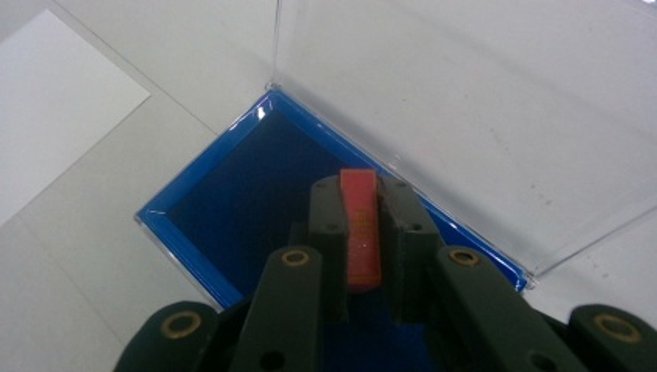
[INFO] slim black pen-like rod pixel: not in the image
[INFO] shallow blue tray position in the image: 233,192
